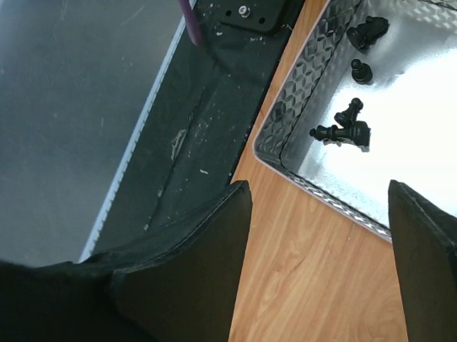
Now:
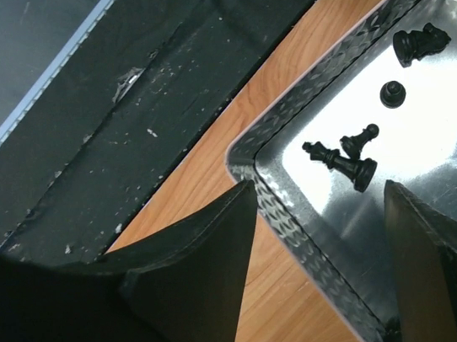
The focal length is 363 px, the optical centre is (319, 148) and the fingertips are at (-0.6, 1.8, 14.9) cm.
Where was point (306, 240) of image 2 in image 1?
[341, 204]
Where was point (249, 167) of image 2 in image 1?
[278, 164]
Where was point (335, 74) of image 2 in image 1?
[316, 76]
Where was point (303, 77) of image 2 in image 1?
[290, 79]
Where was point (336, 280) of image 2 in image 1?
[377, 229]
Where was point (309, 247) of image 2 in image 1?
[345, 208]
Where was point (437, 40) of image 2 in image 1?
[378, 24]
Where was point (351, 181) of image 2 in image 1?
[356, 146]
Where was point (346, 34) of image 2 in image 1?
[306, 40]
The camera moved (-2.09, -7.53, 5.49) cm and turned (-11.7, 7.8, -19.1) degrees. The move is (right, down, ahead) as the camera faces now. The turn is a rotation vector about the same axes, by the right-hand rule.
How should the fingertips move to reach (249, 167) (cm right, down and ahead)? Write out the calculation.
Same point in image 1: (278, 164)
Lens distortion: small
With the camera's turn undone = (278, 164) rotated by (11.7, -7.8, 19.1) degrees = (236, 67)
Disparity in y = 67 - 167 = -100 px
Pixels from centre = 67 - 148 = -81 px
Depth = (focal length * move down - pixels from centre * move ahead) / disparity = (363 * (-7.53) - (-81) * 5.49) / (-100) = (-2733.39 - (-444.69)) / (-100) = -2288.7 / (-100) = 22.9 cm
Right of the camera = (x - centre x) * depth / focal length = (249 - 319) * 22.9 / 363 = -4.4 cm
Down from the camera = (y - centre y) * depth / focal length = (167 - 148) * 22.9 / 363 = 1.2 cm
From the fingertips = (right, down, depth) - fingertips = (-4.4, 1.2, 22.9) - (-0.6, 1.8, 14.9) = (-3.8, -0.6, 8.0) cm
Would the fingertips close on that exact spot? no
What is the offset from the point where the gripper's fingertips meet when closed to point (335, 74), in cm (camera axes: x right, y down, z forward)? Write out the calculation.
Same point in image 1: (316, 76)
Lens distortion: small
With the camera's turn undone = (316, 76) rotated by (11.7, -7.8, 19.1) degrees = (304, -10)
Disparity in y = -10 - 74 = -84 px
Pixels from centre = -10 - 148 = -158 px
Depth = (focal length * move down - pixels from centre * move ahead) / disparity = (363 * (-7.53) - (-158) * 5.49) / (-84) = (-2733.39 - (-867.42)) / (-84) = -1865.97 / (-84) = 22.2 cm
Right of the camera = (x - centre x) * depth / focal length = (335 - 319) * 22.2 / 363 = 1.0 cm
Down from the camera = (y - centre y) * depth / focal length = (74 - 148) * 22.2 / 363 = -4.5 cm
From the fingertips = (right, down, depth) - fingertips = (1.0, -4.5, 22.2) - (-0.6, 1.8, 14.9) = (1.6, -6.3, 7.3) cm
Would the fingertips close on that exact spot? no
